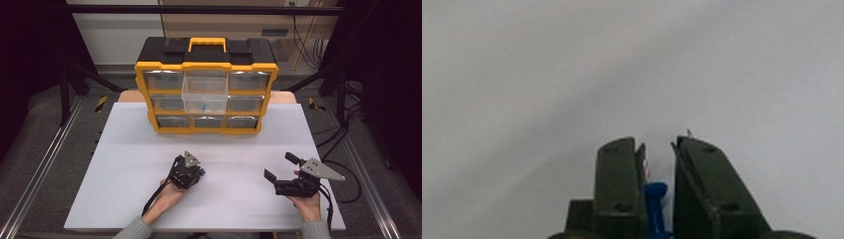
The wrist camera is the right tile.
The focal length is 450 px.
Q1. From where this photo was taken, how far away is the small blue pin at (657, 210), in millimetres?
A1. 95 mm

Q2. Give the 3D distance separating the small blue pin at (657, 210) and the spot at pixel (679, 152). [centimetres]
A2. 1.3 cm

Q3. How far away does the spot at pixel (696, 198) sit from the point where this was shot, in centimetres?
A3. 7.9 cm

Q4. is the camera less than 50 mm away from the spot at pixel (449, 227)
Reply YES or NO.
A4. NO

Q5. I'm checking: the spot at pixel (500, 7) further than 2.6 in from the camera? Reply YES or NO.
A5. YES

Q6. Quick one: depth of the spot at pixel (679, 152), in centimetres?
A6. 9.3 cm

